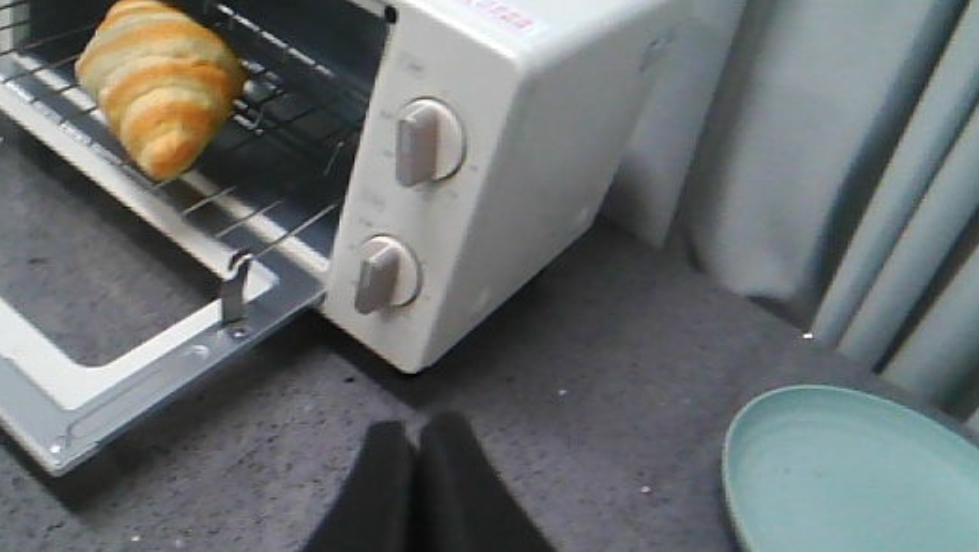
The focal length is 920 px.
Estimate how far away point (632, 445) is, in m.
0.50
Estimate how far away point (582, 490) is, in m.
0.47
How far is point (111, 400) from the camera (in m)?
0.39
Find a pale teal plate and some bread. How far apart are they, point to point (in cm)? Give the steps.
Pale teal plate: pixel (873, 517), depth ≈ 49.9 cm
Bread: pixel (164, 77), depth ≈ 45.9 cm
Gap in the image plane ≈ 43.7 cm
Depth gap = 49.9 - 45.9 = 4.0 cm
Straight-line distance = √(gap in the image plane² + depth gap²) = √(43.7² + 4.0²) = 43.9 cm
